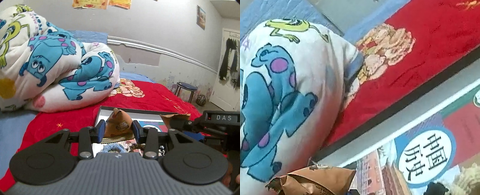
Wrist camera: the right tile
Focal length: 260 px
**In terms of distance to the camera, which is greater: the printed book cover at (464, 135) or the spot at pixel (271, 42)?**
The spot at pixel (271, 42)

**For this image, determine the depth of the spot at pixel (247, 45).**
Around 59.0 cm

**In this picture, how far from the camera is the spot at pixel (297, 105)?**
Around 47.5 cm

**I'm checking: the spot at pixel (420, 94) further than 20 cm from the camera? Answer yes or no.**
Yes

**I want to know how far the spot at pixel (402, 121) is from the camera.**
Around 36.7 cm

